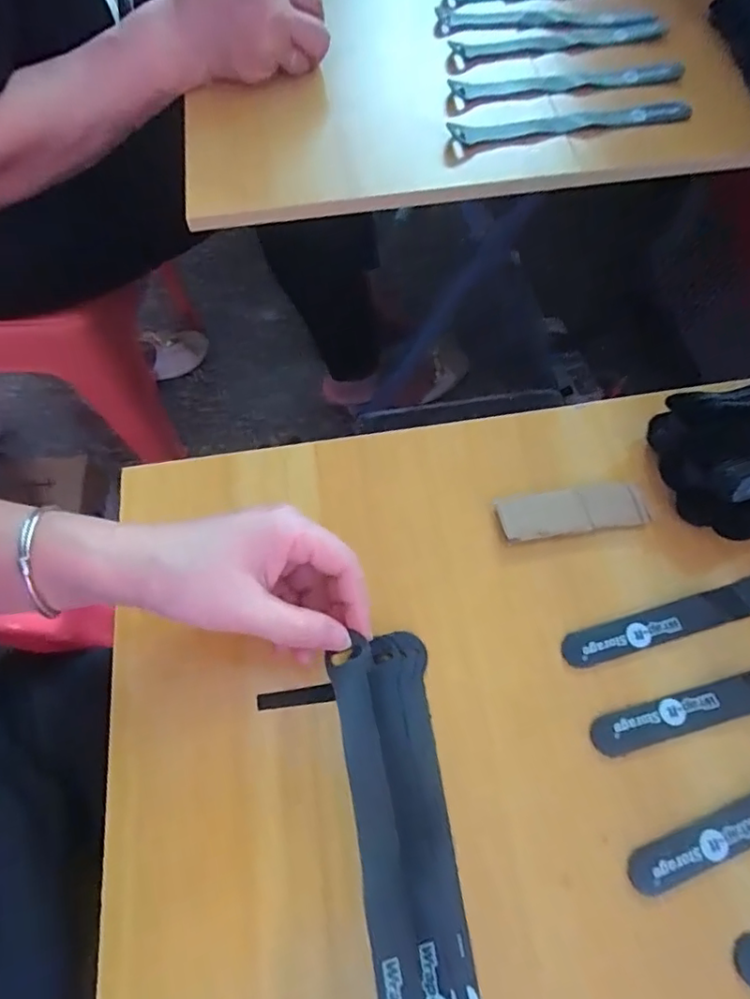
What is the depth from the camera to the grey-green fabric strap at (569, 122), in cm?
47.3
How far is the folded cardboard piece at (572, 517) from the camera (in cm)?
34.8
